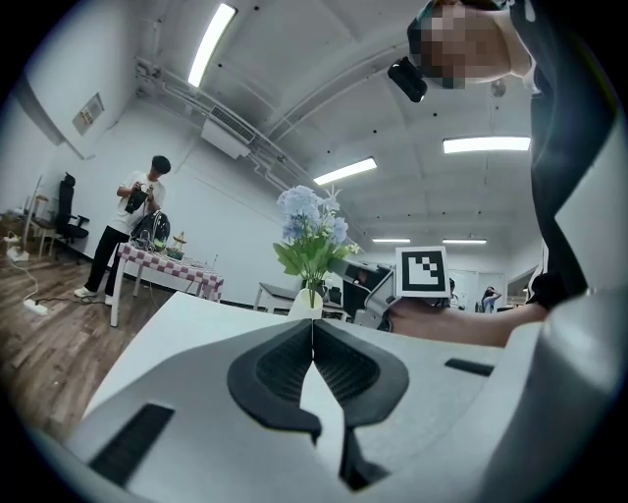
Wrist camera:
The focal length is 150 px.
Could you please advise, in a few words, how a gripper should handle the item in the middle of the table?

Grip gently and keep it upright.

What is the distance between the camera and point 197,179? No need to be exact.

2.1 meters from the camera.

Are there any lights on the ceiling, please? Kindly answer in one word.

Yes

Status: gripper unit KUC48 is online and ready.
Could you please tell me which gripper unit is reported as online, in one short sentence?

The gripper unit reported as online is KUC48.

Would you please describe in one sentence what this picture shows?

A wide-angle view past dark gripper jaws shows blue flowers in a pale vase on a white table, with people and other tables in a bright room behind.

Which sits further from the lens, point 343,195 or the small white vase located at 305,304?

It's point 343,195.

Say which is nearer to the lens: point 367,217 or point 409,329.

Point 409,329, by the look of it.

